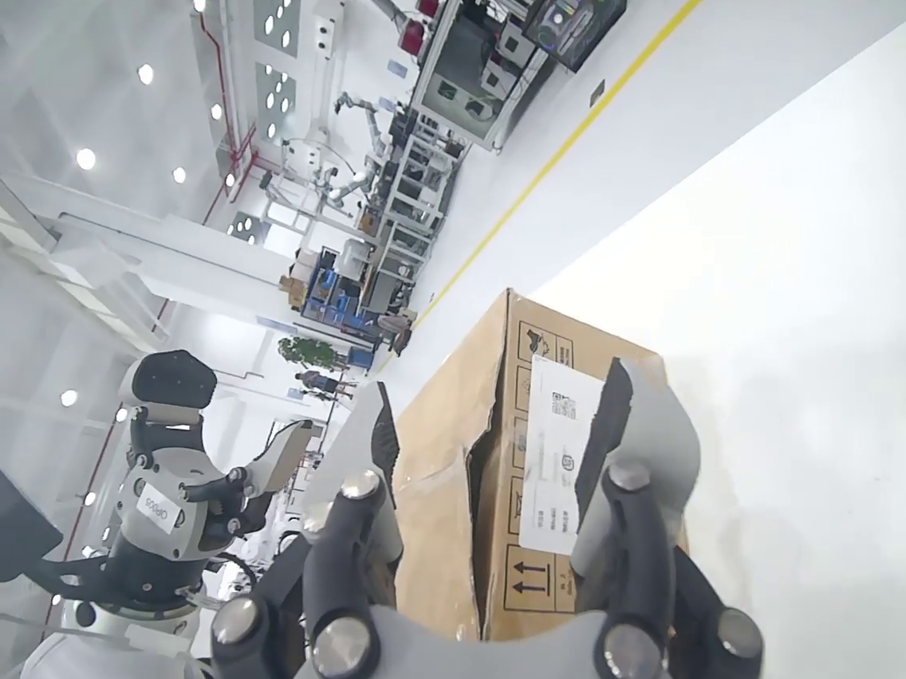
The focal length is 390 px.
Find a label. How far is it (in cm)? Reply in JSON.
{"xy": [565, 396], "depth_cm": 27.0}
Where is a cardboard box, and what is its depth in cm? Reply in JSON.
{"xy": [494, 601], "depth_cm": 19.7}
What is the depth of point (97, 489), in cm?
613.6
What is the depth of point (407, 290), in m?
5.247
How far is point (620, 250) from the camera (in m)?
0.440
